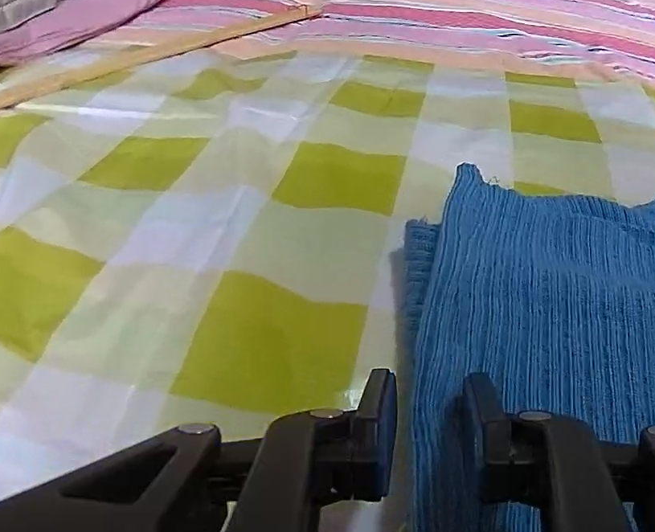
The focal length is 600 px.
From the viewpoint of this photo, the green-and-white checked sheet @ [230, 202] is 265 millimeters away.
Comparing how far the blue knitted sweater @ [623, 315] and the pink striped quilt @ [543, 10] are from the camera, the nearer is the blue knitted sweater.
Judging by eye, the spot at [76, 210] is 262 millimeters from the camera.
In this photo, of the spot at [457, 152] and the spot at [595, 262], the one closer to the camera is the spot at [595, 262].
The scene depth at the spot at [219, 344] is 198 millimeters.
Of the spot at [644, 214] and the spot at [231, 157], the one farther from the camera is the spot at [231, 157].
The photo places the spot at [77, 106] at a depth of 366 millimeters.
